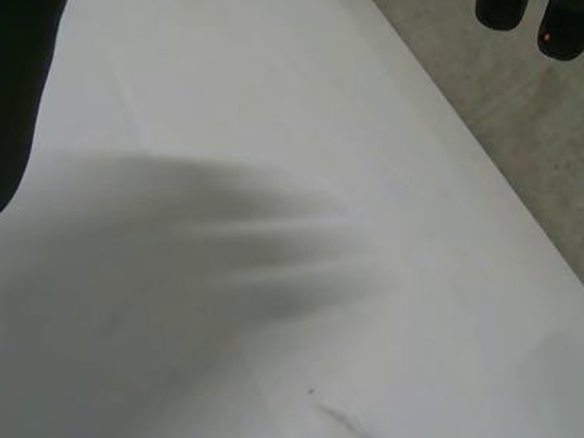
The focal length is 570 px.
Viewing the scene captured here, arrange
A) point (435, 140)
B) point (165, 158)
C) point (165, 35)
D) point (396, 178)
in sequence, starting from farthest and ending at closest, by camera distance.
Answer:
point (435, 140) → point (396, 178) → point (165, 35) → point (165, 158)

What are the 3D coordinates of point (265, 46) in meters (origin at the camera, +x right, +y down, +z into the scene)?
(-0.018, -0.115, 0.375)

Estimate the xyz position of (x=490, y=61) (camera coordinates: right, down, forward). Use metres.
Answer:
(0.246, -0.195, 0.681)

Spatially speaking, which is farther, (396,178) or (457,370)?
(396,178)

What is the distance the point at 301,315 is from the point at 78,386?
3.94 inches

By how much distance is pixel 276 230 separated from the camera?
0.842 ft

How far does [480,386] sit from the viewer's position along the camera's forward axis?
11.75 inches

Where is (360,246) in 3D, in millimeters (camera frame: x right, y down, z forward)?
(36, 14, 301)

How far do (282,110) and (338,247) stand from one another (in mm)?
98

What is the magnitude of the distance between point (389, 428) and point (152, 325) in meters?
0.107

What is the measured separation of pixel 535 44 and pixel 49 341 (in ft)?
2.144

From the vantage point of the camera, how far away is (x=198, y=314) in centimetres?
19.5

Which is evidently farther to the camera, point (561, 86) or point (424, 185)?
point (561, 86)

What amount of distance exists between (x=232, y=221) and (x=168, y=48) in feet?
0.351

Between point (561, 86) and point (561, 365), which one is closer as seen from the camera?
point (561, 365)

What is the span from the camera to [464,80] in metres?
0.702

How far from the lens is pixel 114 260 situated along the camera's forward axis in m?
0.184

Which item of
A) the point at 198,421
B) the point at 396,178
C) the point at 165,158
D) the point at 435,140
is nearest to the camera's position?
the point at 198,421

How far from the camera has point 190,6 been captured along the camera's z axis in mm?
335

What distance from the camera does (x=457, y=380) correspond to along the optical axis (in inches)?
11.30

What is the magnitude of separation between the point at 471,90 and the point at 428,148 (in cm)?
24.3

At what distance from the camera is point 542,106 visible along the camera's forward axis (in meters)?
0.646

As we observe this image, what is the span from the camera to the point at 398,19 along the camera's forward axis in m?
0.756
